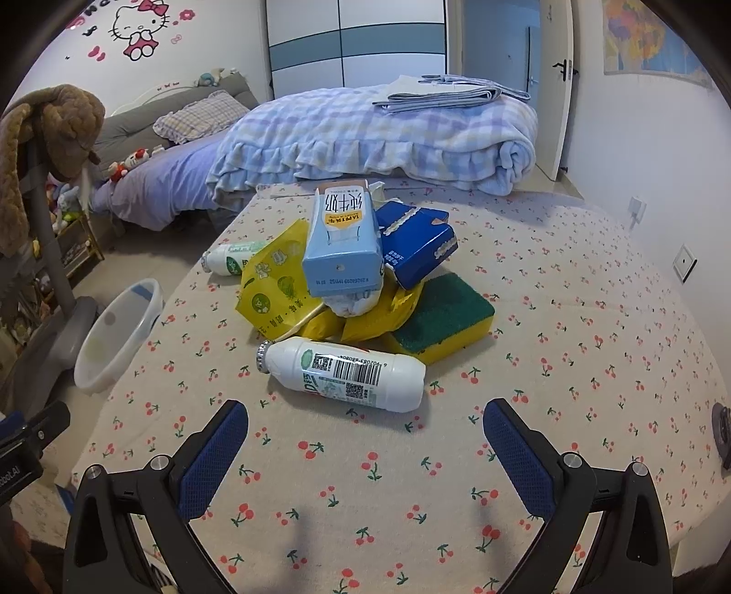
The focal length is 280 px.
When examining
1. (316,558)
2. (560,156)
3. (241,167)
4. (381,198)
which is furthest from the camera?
(560,156)

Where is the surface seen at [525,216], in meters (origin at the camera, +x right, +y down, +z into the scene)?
(0.262, -0.175, 0.392)

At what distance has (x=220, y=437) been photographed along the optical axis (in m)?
0.082

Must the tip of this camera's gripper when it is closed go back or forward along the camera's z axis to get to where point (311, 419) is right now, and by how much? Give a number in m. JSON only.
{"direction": "forward", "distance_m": 0.057}

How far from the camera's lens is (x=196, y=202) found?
71.3 centimetres

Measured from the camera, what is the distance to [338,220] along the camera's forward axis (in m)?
0.196

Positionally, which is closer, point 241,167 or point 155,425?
point 155,425

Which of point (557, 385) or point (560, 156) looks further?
point (560, 156)

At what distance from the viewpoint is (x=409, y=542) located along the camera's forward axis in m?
0.126

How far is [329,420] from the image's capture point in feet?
0.610

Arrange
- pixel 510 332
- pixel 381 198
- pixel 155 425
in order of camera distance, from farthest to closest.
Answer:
pixel 381 198, pixel 510 332, pixel 155 425

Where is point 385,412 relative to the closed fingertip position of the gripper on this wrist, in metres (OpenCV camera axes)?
(0.011, 0.027, 0.060)

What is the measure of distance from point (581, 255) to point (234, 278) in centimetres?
47.2

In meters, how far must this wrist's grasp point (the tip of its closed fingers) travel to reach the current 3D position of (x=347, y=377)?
0.045

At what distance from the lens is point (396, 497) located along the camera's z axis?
0.147 m

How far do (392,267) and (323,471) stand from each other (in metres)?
0.146

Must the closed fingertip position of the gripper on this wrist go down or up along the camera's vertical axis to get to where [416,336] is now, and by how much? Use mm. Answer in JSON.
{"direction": "up", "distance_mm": 26}

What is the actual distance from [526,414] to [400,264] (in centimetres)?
14.5

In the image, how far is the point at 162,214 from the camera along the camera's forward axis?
0.832 meters

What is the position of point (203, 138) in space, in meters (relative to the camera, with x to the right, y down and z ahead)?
(-0.898, -0.999, 1.097)

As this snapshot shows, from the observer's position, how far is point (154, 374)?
210 millimetres

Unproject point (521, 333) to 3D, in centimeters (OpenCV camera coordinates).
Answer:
(14.1, 1.1, 23.1)

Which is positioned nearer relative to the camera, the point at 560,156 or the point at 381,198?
the point at 381,198

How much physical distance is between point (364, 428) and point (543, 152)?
2.503 m

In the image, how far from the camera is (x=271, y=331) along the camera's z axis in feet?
0.728

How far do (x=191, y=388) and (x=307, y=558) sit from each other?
16.4 cm

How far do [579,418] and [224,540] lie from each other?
0.889 ft
